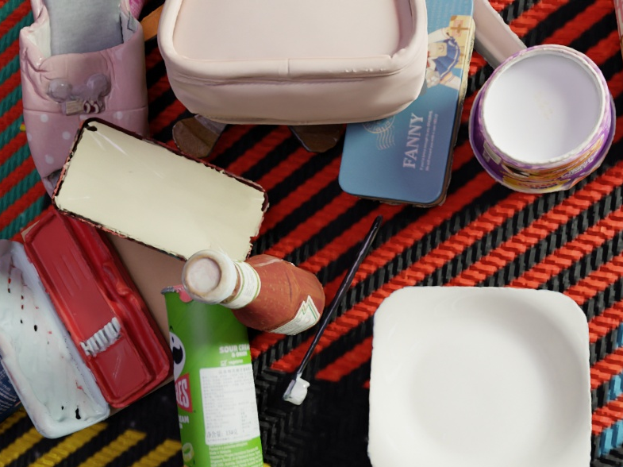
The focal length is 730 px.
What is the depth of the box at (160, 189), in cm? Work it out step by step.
Endpoints: (66, 160), (257, 237)
Real size ≈ 17.3 cm
Apparent size = √((257 − 66)² + (237 − 160)²) = 206 px
Distance = focal length × real size ÷ apparent size = 730 × 17.3 ÷ 206 = 61.3 cm
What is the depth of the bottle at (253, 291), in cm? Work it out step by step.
Endpoints: (183, 266), (321, 312)
Real size ≈ 11.0 cm
Apparent size = √((321 − 183)² + (312 − 266)²) = 145 px
Distance = focal length × real size ÷ apparent size = 730 × 11.0 ÷ 145 = 55.4 cm
